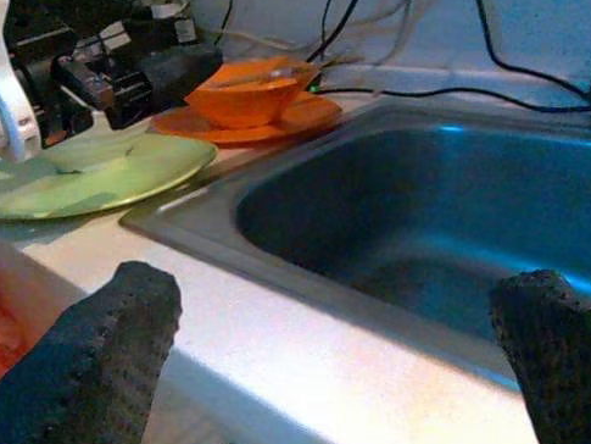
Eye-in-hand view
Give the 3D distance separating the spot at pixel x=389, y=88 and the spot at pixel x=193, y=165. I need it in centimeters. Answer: 36.5 cm.
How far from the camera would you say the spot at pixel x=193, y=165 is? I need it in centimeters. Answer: 45.6 cm.
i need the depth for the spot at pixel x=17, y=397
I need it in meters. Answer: 0.060 m.
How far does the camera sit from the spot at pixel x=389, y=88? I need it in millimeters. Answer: 705 mm.
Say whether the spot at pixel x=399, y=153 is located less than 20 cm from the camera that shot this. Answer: No.
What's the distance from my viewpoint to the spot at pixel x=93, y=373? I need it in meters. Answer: 0.066 m.
